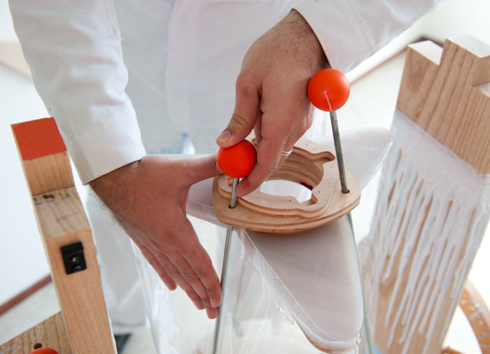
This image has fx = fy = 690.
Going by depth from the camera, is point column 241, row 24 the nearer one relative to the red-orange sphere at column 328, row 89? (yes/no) No.
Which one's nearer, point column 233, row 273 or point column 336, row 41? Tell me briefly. Point column 336, row 41, it seems.
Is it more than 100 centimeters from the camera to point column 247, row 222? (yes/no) No.
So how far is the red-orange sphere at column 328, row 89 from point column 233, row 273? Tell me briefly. The distance is about 33.5 centimeters.
